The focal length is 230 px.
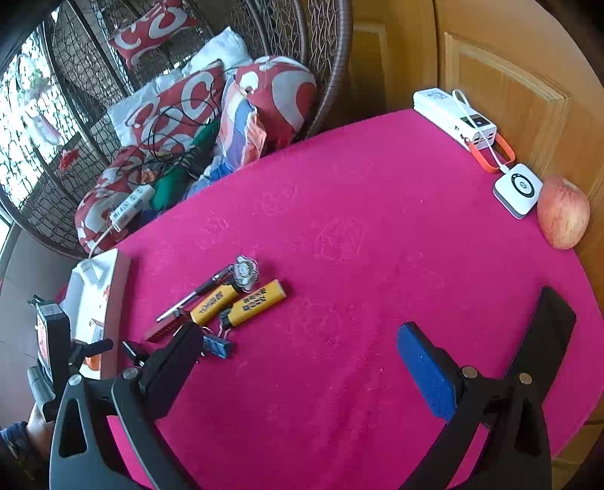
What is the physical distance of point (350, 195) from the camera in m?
0.279

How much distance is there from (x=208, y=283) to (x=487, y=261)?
0.325 metres

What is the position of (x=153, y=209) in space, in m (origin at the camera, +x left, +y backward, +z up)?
(0.341, -0.459, 0.106)

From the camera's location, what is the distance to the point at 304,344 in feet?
0.708

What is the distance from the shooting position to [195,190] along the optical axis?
1.460 feet

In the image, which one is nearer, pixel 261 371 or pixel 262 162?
pixel 261 371

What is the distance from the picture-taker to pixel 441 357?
7.3 cm

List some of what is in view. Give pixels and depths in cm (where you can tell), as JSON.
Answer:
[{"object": "power bank", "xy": [453, 117], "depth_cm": 24.6}, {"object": "apple", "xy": [563, 217]}, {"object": "yellow lighters", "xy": [257, 302], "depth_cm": 23.7}]

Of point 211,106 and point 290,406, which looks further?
point 211,106

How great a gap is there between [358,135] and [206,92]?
54.4 cm

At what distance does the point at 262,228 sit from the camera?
0.297 metres

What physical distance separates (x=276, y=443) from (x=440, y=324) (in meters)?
0.196

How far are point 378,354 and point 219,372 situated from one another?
0.557 feet

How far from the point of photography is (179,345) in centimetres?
8.3

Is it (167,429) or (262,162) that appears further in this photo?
(262,162)

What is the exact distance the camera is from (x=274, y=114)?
0.307 m

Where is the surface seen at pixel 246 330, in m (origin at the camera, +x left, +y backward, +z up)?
(0.058, -0.239, -0.082)

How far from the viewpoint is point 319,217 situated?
278 millimetres
